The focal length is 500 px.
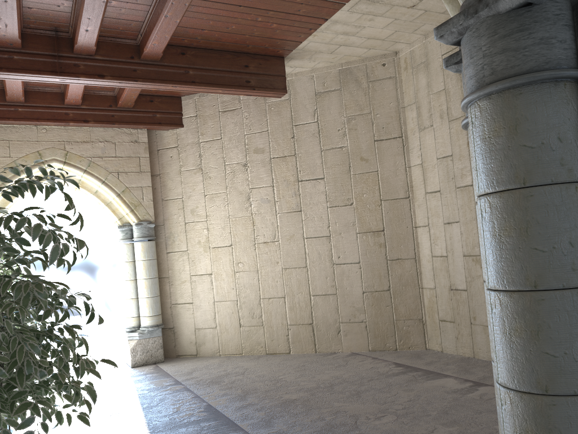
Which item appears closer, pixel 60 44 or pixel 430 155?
pixel 60 44

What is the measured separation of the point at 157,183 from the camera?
6.54 m

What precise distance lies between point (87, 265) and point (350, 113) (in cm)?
462

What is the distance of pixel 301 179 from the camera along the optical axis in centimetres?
595

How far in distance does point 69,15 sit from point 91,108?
6.15 ft

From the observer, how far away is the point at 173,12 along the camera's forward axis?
390cm

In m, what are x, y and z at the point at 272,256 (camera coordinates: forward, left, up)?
(6.06, 0.20, -0.19)

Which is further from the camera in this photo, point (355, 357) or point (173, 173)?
point (173, 173)

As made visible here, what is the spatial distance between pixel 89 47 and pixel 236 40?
1.37 metres

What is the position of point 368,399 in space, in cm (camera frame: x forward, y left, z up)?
(392, -63, -125)

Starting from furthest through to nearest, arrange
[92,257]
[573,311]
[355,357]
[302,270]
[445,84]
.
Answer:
[92,257], [302,270], [355,357], [445,84], [573,311]

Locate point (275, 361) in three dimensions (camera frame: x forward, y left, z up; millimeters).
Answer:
(5631, 156, -1368)

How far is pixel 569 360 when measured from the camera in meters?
1.09

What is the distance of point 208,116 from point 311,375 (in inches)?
136

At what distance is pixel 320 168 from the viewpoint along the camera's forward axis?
19.3ft

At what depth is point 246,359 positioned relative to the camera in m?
5.94

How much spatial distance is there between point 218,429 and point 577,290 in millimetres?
2976

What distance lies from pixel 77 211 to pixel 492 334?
745 cm

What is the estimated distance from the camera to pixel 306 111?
19.4 feet

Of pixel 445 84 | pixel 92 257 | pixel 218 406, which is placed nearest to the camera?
pixel 218 406

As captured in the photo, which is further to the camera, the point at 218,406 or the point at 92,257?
the point at 92,257

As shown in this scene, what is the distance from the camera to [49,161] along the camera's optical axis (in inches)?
228

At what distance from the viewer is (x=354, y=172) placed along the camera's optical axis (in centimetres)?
576
